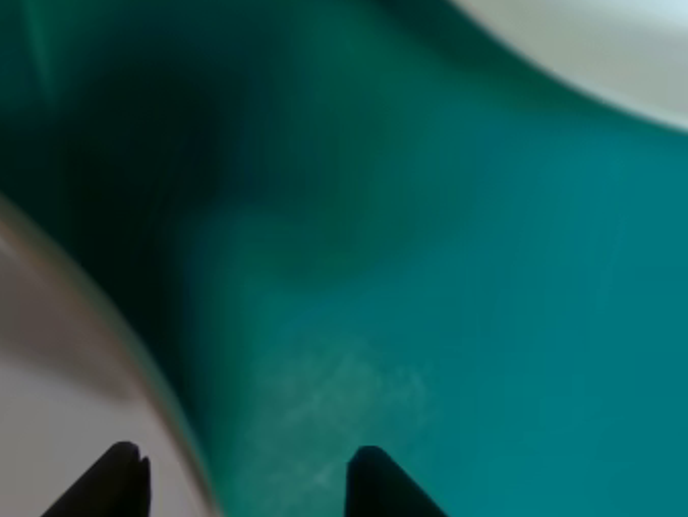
Input: How far does the hand have to reach forward to get level with the turquoise tray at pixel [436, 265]?
Output: Around 0.042m forward.
Input: L/R offset to the turquoise tray from the tips?
Output: 0.037m to the right or so.
